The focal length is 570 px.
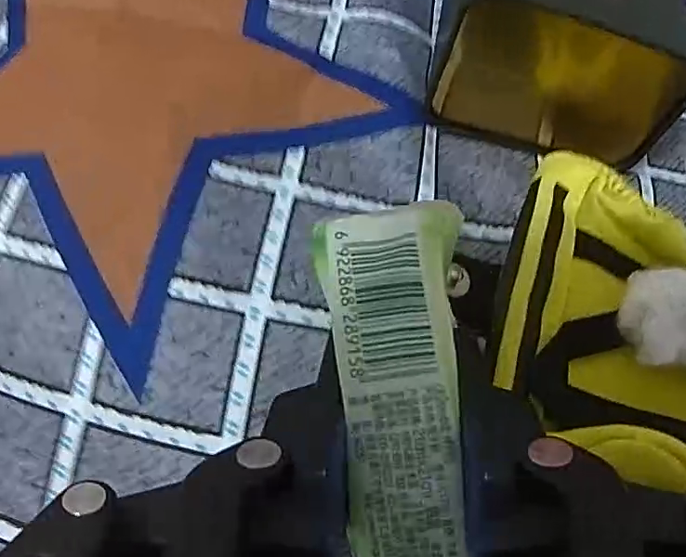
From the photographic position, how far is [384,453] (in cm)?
9.8

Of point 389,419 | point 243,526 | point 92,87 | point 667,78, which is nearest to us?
point 243,526

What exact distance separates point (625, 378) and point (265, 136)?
0.13 meters

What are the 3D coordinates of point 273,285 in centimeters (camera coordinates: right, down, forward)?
(-1.9, 0.2, 15.8)

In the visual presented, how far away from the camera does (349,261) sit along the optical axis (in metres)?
0.11

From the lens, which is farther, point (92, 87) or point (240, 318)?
point (92, 87)

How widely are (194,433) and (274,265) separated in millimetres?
52

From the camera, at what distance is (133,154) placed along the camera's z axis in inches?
6.59

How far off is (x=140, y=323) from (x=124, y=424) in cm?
2.8

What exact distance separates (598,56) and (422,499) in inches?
5.05

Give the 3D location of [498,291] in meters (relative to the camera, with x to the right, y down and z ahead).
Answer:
(0.043, 0.004, 0.153)

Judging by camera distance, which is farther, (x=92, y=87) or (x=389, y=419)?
(x=92, y=87)

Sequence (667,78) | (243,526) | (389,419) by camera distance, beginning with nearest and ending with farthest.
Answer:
(243,526)
(389,419)
(667,78)

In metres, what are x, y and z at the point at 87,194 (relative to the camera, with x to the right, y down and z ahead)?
(-0.078, -0.023, 0.160)

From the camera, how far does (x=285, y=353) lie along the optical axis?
15.2cm

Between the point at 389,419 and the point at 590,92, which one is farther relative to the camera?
the point at 590,92

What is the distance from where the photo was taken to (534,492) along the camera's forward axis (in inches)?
2.99

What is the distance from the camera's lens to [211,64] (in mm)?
184

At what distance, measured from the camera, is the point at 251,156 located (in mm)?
173

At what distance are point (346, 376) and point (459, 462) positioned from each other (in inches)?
1.00

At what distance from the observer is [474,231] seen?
175 mm

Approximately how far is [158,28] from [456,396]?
6.59 inches

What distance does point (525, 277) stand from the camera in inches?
5.86
